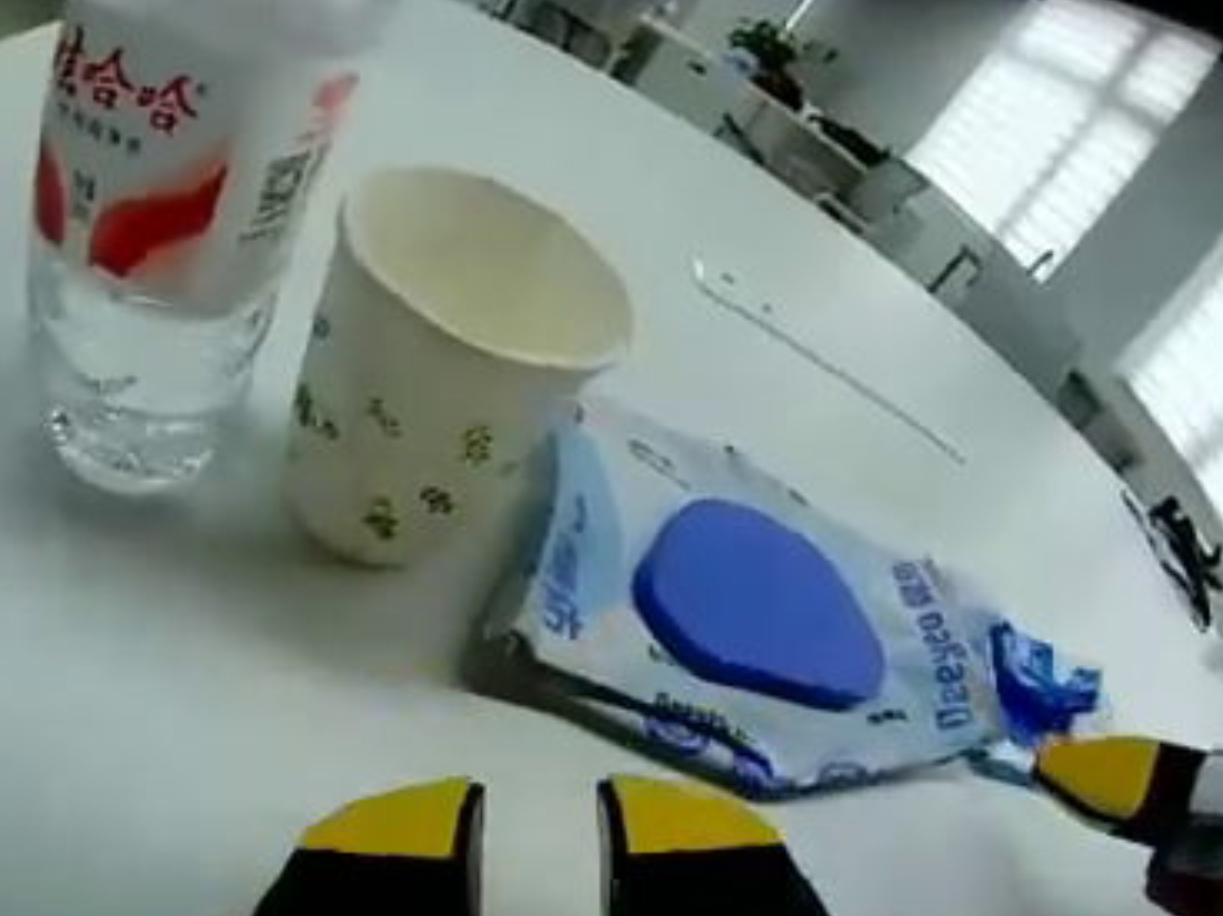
Operator: The paper cup at (428, 264): how long?
Robot: 0.096 meters.
Operator: Teleop here, how wide is the paper cup at (428, 264) so I can set the jaws?
Robot: 0.052 meters.
